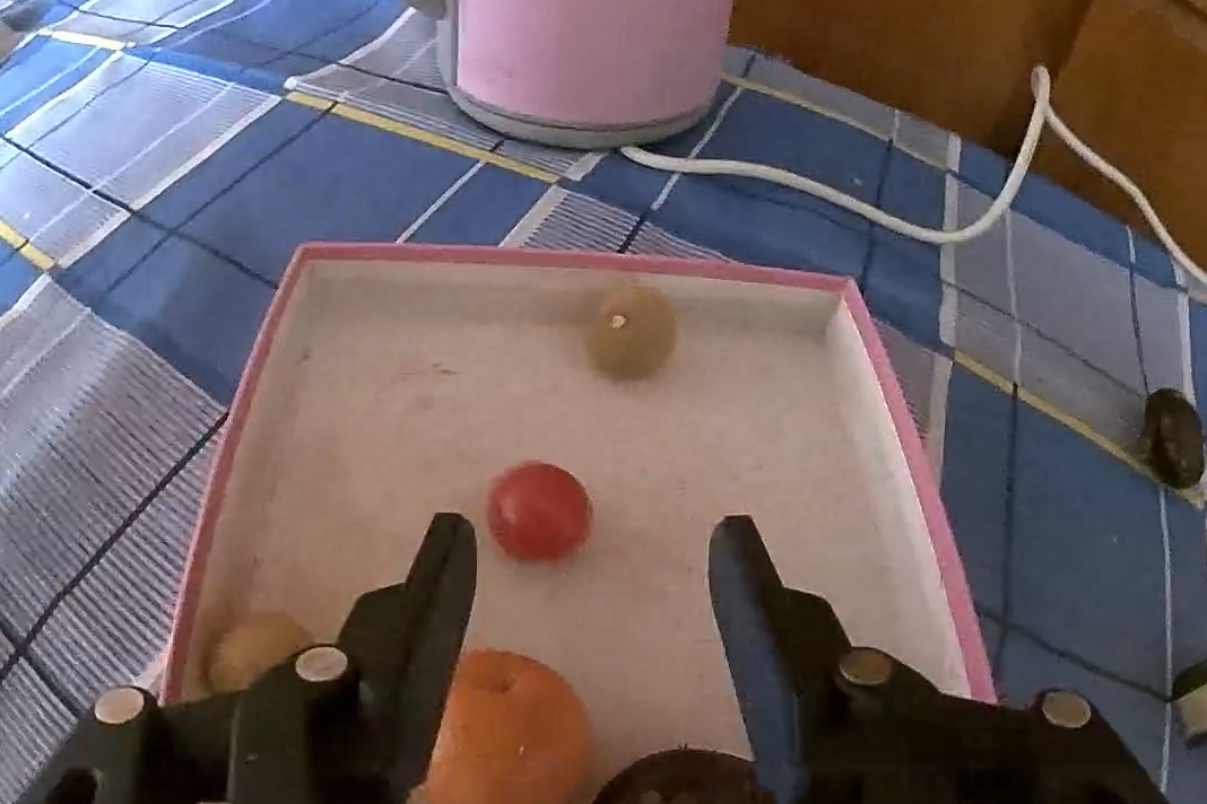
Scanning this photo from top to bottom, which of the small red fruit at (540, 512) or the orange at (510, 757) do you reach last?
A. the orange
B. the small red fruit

A.

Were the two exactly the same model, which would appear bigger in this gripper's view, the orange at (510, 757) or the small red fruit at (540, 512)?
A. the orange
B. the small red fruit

A.

